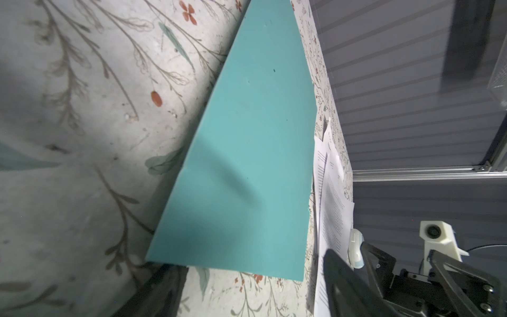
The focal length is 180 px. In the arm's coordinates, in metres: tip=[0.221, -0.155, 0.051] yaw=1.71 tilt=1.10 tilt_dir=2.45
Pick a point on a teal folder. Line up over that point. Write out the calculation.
Teal folder: at (233, 222)
Where the gripper would land: (214, 252)
Gap right in the image ≈ 0.016 m
Gap up in the image ≈ 0.015 m
Image right, in the arm's axes = (cos(yaw), sin(yaw)) = (cos(1.71), sin(1.71)) = (-0.139, 0.990)
Image up, in the arm's axes = (-sin(yaw), cos(yaw)) = (-0.990, -0.139)
Move = gap right × image right + gap up × image up = 0.016 × (-0.139, 0.990) + 0.015 × (-0.990, -0.139) = (-0.017, 0.014) m
New position = tip + move = (0.221, -0.155) + (-0.017, 0.014) = (0.204, -0.141) m
Distance to move = √((-0.017)² + 0.014²) = 0.022 m
Lined up to begin with (within 0.02 m)? 0.022 ≥ 0.02, so no
